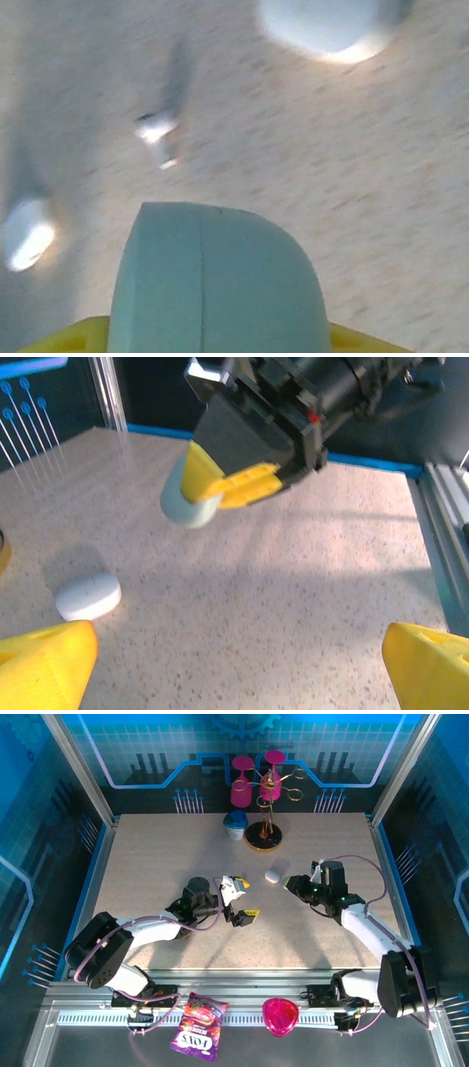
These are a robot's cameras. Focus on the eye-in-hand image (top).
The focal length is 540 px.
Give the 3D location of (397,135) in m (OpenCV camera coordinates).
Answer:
(0.063, -0.016, 0.212)

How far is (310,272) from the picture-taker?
7.8cm

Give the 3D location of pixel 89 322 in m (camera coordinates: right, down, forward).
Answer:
(-0.023, 0.023, 0.087)

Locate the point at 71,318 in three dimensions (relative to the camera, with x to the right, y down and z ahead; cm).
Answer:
(-11.4, 9.9, 37.5)

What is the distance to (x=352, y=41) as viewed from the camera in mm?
199

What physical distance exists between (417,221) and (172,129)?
147 mm

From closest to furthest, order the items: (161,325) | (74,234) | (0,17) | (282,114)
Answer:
(161,325), (282,114), (74,234), (0,17)

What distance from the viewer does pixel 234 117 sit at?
27.1 centimetres

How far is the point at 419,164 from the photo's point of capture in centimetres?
20.6

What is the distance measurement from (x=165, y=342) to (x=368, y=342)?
34mm

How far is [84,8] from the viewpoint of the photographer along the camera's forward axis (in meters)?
0.38

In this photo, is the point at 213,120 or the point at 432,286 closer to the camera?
the point at 432,286

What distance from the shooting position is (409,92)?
0.684 feet

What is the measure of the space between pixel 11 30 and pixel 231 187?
30.7 cm

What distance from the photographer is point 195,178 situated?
0.954ft

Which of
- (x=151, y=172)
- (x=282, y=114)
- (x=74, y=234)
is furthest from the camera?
(x=74, y=234)

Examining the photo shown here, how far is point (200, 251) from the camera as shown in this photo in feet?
0.23

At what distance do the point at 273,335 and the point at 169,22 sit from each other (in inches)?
10.62

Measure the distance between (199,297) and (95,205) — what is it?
1.005 feet

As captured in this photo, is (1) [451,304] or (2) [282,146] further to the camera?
(2) [282,146]

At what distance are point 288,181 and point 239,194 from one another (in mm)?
31

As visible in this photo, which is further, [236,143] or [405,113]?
[236,143]

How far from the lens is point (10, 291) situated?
44.6 centimetres
